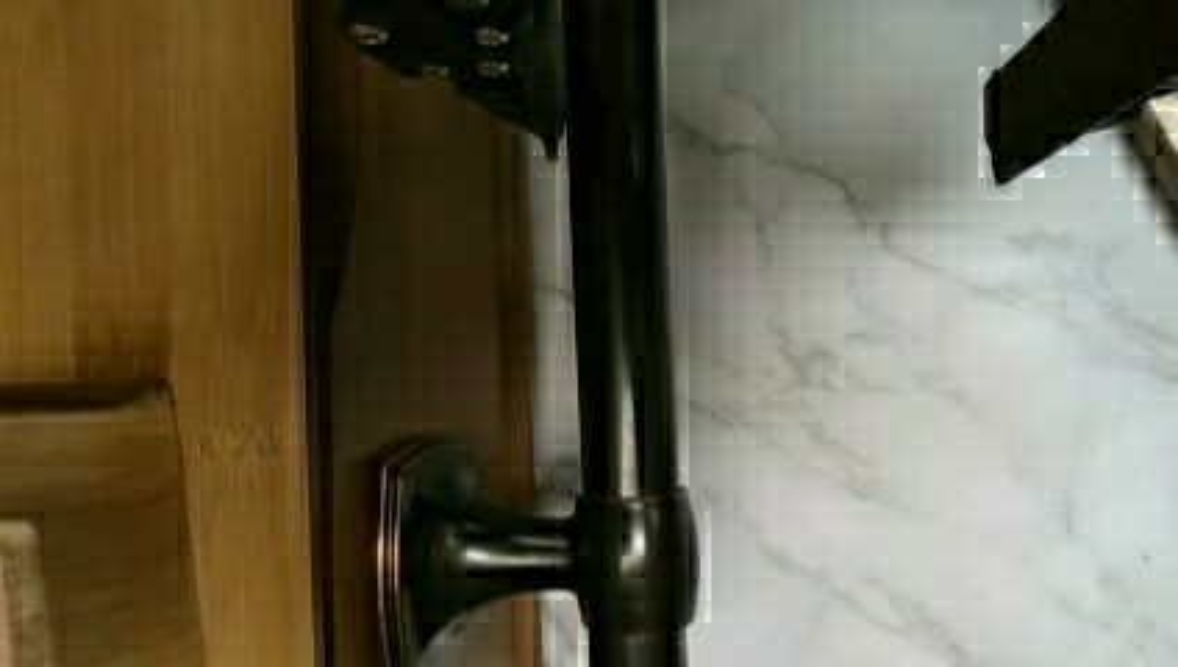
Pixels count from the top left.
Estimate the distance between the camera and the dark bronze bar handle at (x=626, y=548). The dark bronze bar handle at (x=626, y=548) lies at roughly 180 millimetres from the camera.
